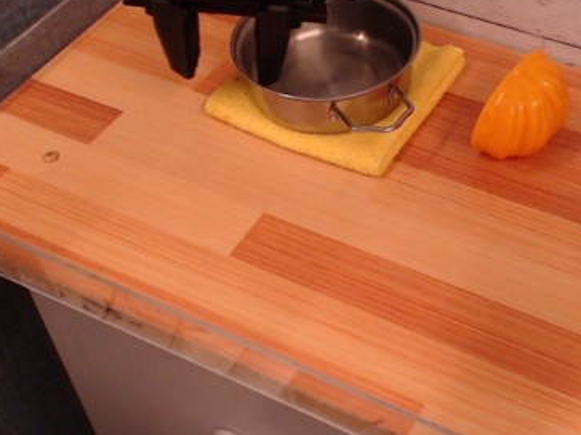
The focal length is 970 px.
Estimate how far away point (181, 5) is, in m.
0.472
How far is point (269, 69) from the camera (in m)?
0.496
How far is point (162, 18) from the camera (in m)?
0.474
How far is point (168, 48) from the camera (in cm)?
48.8
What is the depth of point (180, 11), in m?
0.471
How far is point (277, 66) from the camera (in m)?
0.494
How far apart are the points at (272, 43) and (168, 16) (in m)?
0.052
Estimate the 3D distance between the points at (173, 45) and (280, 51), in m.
0.054
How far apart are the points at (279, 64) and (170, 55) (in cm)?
5.5
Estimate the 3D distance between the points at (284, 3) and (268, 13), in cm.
0.9
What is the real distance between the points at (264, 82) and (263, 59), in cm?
1.6
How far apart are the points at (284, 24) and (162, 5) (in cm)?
5.9
